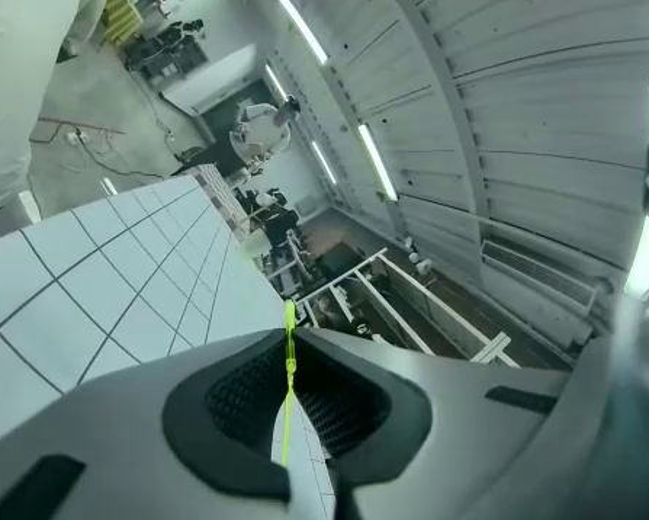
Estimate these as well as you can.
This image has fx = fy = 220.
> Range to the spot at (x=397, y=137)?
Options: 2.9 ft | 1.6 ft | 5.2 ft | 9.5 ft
9.5 ft
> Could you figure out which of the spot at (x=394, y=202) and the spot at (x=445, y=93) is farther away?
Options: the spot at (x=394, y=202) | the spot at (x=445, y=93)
the spot at (x=394, y=202)
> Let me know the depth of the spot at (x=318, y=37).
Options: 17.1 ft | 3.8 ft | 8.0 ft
8.0 ft
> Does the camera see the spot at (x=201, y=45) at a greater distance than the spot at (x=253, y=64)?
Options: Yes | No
No
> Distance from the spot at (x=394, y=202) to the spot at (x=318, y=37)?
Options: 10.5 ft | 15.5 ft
10.5 ft
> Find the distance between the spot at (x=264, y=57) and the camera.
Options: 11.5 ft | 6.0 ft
11.5 ft
